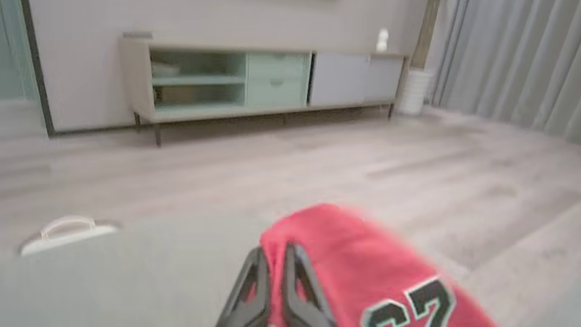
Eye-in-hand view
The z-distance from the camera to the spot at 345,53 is 245.0 centimetres.
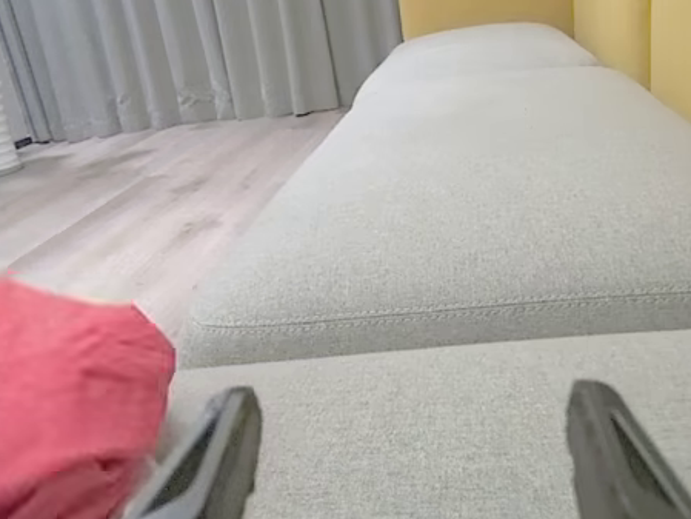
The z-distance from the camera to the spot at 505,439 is 30.8 centimetres.
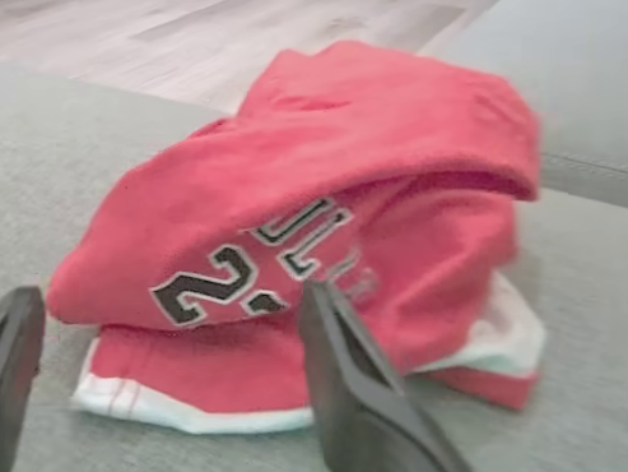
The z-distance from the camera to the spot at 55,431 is 17.5 centimetres.
